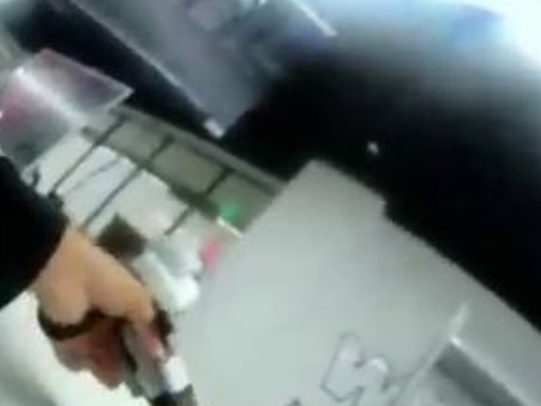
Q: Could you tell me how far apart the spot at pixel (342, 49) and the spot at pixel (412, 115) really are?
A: 2.2 feet.
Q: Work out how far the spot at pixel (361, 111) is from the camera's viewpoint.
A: 10.2 feet.
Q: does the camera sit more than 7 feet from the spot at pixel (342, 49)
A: Yes.
